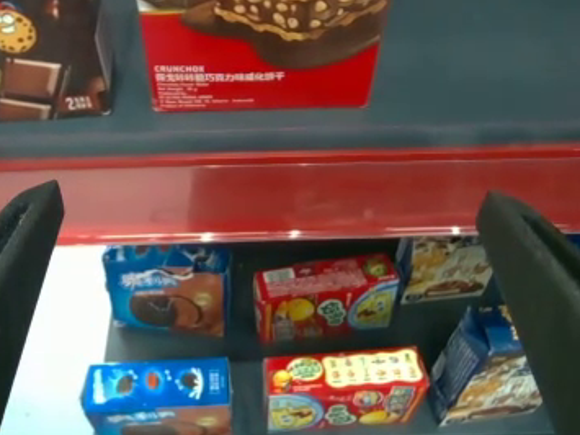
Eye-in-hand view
**Question:** How far away from the viewer does point column 479, row 147 sit?
**Answer:** 24.4 cm

**Question:** Quick one: how much further out is point column 293, row 293 than point column 368, row 72?
**Answer:** 29.5 cm

**Question:** Report the depth value at point column 505, row 342.
**Answer:** 47.2 cm

**Question:** Can you tell how far point column 53, row 152 is from the camera?
**Answer:** 23.4 cm

**Question:** Which one's nearer, point column 31, row 138 or point column 520, row 257?
**Answer:** point column 520, row 257

